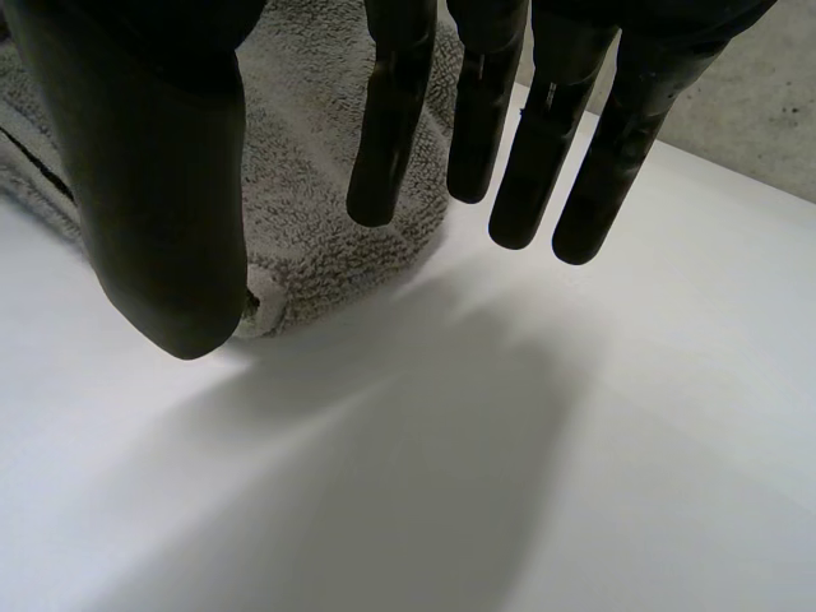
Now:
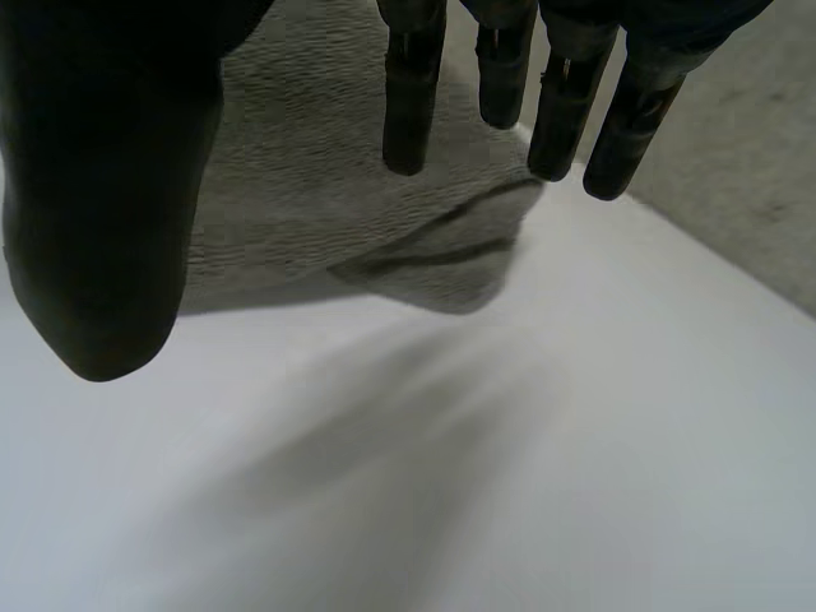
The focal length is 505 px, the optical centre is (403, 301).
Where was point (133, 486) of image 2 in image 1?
[203, 458]
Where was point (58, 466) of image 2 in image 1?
[105, 448]
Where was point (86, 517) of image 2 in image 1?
[153, 501]
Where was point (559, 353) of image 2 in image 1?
[625, 270]
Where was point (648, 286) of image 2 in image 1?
[685, 203]
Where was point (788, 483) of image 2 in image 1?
out of view
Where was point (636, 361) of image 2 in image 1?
[703, 270]
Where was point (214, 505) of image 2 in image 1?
[306, 467]
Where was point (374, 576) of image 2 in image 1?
[514, 519]
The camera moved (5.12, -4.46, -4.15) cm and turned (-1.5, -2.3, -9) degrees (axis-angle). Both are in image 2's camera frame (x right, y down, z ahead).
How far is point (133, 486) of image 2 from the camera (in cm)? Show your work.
Same point in image 1: (203, 458)
Lens distortion: small
With the camera's turn undone = (203, 458) rotated by (1.5, 2.3, 9) degrees = (207, 411)
Shift in y = 411 - 486 = -75 px
Pixels from centre = 411 - 301 = 110 px
Depth = (focal length · move down - pixels from centre · move ahead) / shift = (505 · (-4.46) - 110 · (-4.15)) / (-75) = (-2252.3 - (-456.5)) / (-75) = -1795.8 / (-75) = 23.9 cm
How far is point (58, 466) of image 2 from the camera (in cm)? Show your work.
Same point in image 1: (105, 448)
Lens distortion: small
With the camera's turn undone = (105, 448) rotated by (1.5, 2.3, 9) degrees = (116, 385)
Shift in y = 385 - 466 = -81 px
Pixels from centre = 385 - 301 = 84 px
Depth = (focal length · move down - pixels from centre · move ahead) / shift = (505 · (-4.46) - 84 · (-4.15)) / (-81) = (-2252.3 - (-348.6)) / (-81) = -1903.7 / (-81) = 23.5 cm
